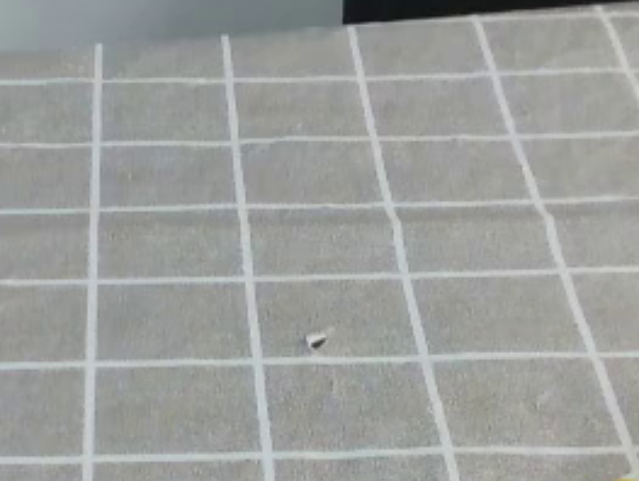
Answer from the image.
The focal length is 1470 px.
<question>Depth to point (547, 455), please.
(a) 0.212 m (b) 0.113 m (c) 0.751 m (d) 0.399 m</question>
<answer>d</answer>
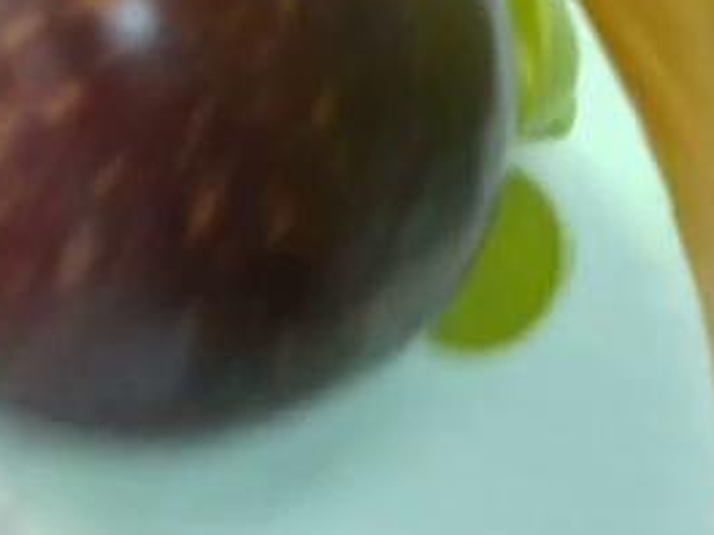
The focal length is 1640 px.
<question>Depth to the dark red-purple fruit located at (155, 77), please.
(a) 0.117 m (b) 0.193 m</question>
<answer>a</answer>
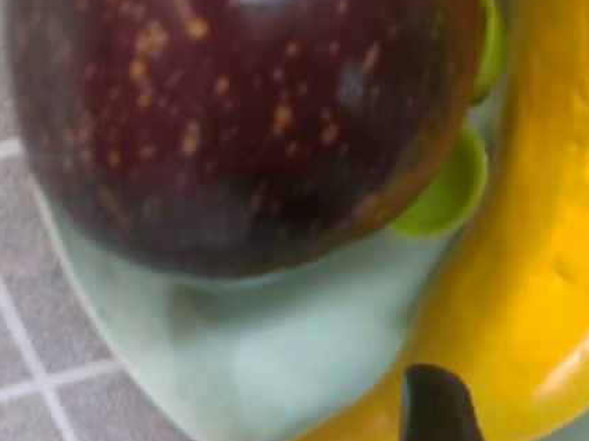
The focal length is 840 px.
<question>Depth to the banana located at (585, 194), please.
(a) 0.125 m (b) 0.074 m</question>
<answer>a</answer>
